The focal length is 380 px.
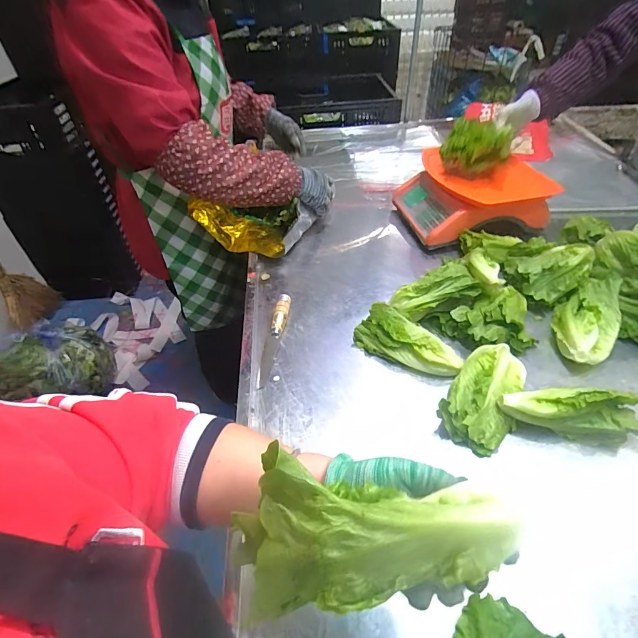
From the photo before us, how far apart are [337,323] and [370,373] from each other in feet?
0.434

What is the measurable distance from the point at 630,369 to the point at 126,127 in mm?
961

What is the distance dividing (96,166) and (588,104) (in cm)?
241.9

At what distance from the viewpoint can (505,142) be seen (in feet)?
2.548

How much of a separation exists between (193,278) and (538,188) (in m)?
0.828

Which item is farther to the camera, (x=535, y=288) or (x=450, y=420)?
(x=535, y=288)

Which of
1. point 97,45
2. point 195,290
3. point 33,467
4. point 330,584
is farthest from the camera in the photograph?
point 195,290

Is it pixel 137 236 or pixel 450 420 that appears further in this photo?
pixel 137 236

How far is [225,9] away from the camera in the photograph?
1.825 metres

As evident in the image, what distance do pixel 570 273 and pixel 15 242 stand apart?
217.4cm

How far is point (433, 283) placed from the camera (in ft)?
2.223

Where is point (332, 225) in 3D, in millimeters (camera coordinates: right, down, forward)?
(36, -250, 1021)

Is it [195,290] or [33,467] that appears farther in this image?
[195,290]

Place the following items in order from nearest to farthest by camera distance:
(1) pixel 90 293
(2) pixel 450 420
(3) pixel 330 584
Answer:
(3) pixel 330 584 < (2) pixel 450 420 < (1) pixel 90 293

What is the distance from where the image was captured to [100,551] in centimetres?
19.6

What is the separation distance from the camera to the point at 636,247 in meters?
0.646

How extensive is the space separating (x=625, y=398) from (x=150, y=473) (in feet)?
1.903

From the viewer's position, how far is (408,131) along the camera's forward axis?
4.711 feet

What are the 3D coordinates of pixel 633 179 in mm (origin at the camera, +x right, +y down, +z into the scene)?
(886, -393, 1072)

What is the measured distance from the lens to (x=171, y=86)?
64.4cm

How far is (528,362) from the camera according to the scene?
645 millimetres

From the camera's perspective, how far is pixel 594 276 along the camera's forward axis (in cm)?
70.7

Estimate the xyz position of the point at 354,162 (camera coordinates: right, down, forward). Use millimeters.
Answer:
(116, -507, 1233)
